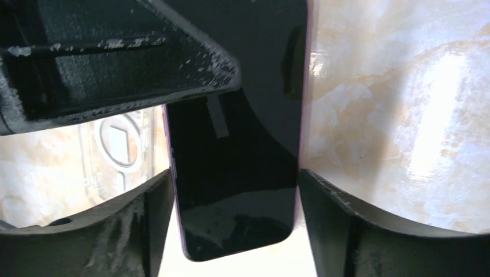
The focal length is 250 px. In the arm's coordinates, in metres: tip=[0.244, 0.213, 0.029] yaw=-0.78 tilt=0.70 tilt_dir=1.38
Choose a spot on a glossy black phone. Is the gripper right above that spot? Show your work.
Glossy black phone: pixel (233, 129)
Where the gripper would land: (238, 174)
Gap right in the image ≈ 0.002 m
Gap up in the image ≈ 0.030 m
Image right, in the arm's axes = (cos(yaw), sin(yaw)) = (cos(-0.78), sin(-0.78)) = (0.711, -0.703)
Image up, in the arm's axes = (-sin(yaw), cos(yaw)) = (0.703, 0.711)
Move = gap right × image right + gap up × image up = 0.002 × (0.711, -0.703) + 0.030 × (0.703, 0.711) = (0.023, 0.020) m
New position = tip + move = (0.244, 0.213) + (0.023, 0.020) = (0.267, 0.233) m
Length of the move = √(0.023² + 0.020²) = 0.030 m
Lined up (within 0.02 m)? 0.030 ≥ 0.02, so no
